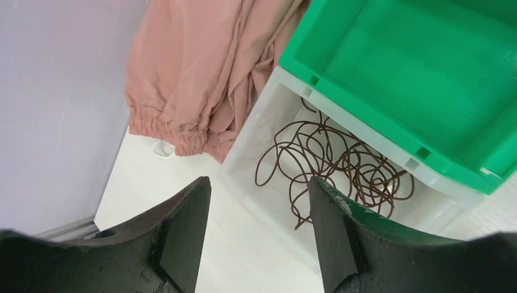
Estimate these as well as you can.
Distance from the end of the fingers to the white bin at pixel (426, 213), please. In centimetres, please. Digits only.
14.2

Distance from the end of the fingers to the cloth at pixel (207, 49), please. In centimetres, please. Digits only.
16.3

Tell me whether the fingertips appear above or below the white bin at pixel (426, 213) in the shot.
above

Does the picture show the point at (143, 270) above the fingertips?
no

